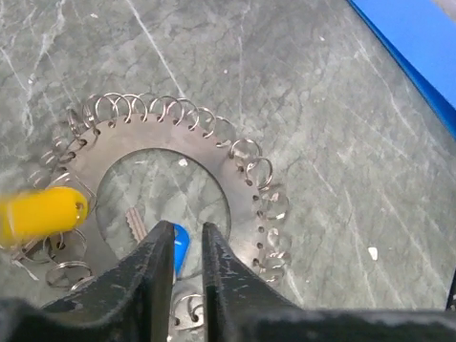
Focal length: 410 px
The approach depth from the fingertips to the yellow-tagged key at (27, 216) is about 3 cm.
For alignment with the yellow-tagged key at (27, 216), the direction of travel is left.
